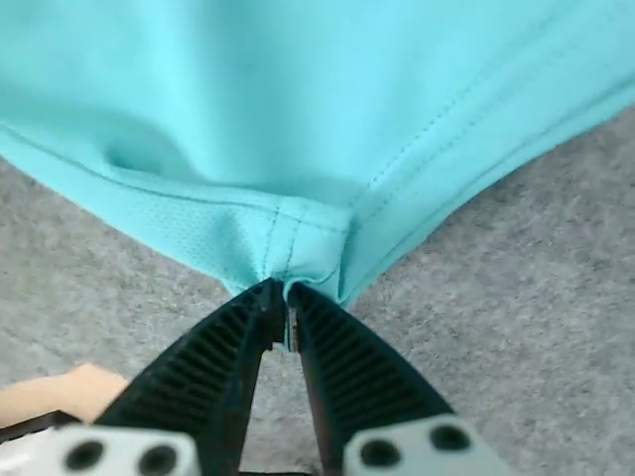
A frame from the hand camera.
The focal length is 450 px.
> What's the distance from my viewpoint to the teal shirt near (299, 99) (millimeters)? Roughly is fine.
The depth of the teal shirt near (299, 99) is 136 millimetres.
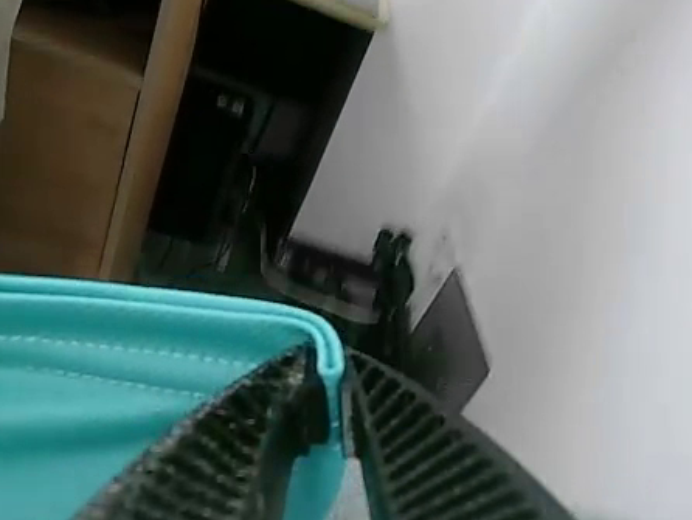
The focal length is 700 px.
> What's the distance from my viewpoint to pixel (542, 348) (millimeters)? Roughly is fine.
The depth of pixel (542, 348) is 811 millimetres.
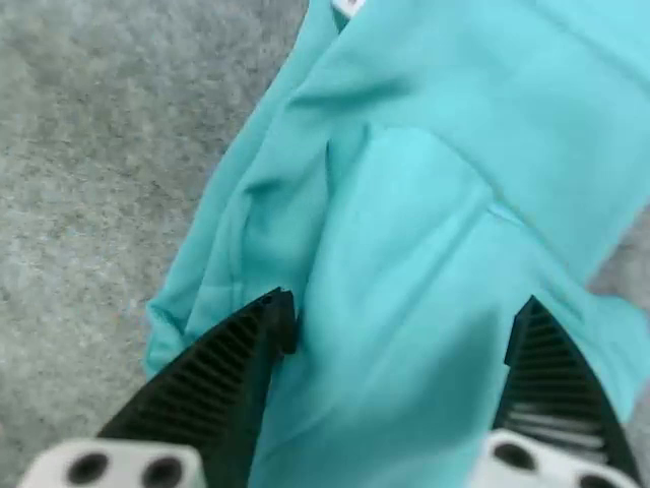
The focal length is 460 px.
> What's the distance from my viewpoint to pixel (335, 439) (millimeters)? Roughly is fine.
The depth of pixel (335, 439) is 141 millimetres.
